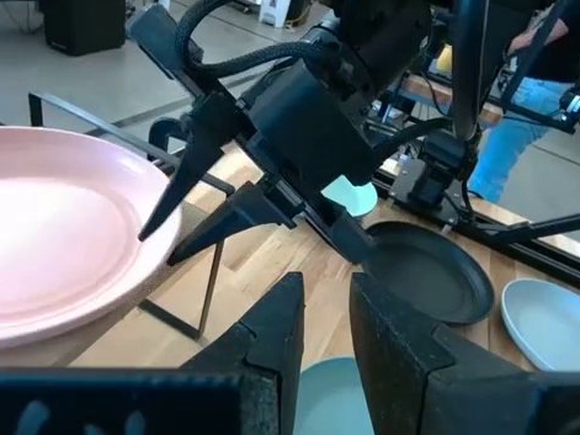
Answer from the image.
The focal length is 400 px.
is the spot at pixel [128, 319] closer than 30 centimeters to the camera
nope
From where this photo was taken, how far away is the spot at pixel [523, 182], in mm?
3362 millimeters
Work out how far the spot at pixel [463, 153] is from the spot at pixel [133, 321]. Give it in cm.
52.2 centimeters
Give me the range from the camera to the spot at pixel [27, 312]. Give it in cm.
21.3 centimeters
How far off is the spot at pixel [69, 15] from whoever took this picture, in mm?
2786 millimeters
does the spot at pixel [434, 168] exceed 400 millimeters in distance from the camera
yep
